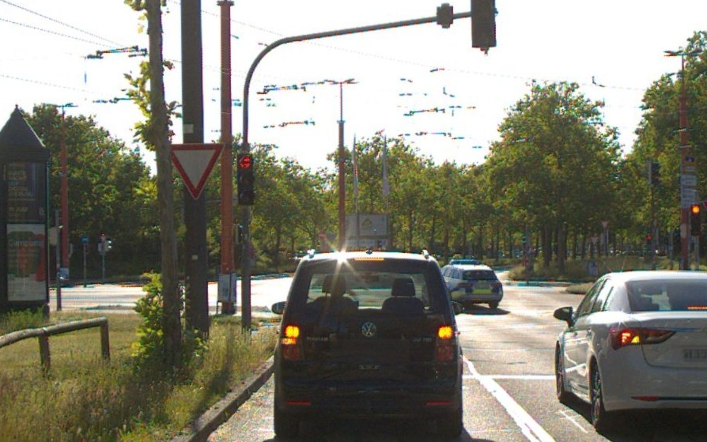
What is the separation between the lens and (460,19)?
2046cm

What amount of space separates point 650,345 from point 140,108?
285 inches

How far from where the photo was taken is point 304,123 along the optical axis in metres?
36.0

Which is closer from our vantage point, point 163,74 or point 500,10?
point 163,74

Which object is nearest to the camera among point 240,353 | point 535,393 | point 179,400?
point 179,400

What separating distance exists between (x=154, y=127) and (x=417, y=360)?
5913 millimetres

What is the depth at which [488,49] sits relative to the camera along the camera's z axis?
790 inches

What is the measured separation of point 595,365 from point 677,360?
1.37 metres

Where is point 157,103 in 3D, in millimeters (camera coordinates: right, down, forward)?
(-2351, -1339, 15484)

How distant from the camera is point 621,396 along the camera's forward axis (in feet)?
37.6

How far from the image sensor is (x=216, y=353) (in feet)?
53.8

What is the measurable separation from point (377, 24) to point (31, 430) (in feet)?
41.7

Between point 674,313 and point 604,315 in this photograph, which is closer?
point 674,313

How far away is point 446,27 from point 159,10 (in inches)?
239

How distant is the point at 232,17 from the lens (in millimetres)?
43690

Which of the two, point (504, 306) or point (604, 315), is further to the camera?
point (504, 306)

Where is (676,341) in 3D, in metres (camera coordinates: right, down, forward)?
(2.85, 1.01, 11.18)

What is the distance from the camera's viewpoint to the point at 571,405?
14.0 meters

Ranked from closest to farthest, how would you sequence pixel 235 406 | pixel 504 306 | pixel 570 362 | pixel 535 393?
pixel 235 406 < pixel 570 362 < pixel 535 393 < pixel 504 306

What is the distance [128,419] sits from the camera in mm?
10621

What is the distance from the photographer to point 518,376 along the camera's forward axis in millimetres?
17681

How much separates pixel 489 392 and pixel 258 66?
7959 mm

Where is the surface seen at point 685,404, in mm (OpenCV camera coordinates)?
(2912, 1534, 11092)
